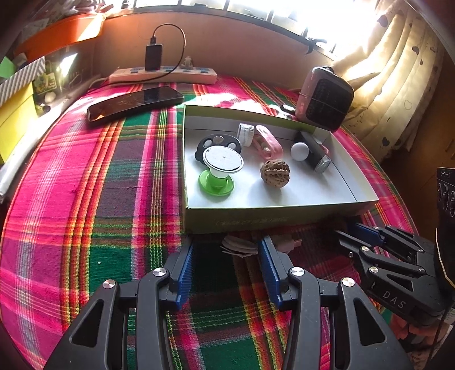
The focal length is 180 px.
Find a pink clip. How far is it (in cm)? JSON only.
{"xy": [269, 148], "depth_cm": 19.5}
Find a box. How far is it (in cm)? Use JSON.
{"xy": [310, 197], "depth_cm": 18.9}
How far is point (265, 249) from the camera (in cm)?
10.0
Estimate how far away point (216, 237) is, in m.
0.14
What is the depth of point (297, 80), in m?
0.50
